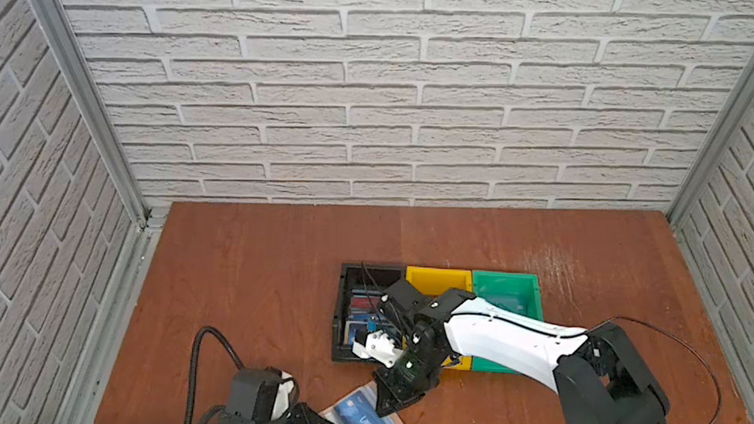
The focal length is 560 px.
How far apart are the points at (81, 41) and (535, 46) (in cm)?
79.0
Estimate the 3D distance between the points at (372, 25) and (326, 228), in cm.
43.4
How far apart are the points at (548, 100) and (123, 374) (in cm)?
93.3
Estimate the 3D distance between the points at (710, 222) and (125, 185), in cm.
123.0
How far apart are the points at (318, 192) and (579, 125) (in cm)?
56.3
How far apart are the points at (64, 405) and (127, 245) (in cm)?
37.9
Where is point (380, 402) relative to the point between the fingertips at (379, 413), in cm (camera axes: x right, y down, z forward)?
0.1, -2.2, -1.7
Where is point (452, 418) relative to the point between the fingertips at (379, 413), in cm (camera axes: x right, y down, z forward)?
12.4, 1.5, 2.8
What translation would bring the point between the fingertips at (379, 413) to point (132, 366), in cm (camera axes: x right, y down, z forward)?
-44.1, -6.3, 8.2
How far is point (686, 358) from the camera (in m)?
1.028
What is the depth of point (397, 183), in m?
1.230
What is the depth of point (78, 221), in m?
1.032
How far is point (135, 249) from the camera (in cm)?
122.1
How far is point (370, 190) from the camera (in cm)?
123.9
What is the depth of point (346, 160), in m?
1.182
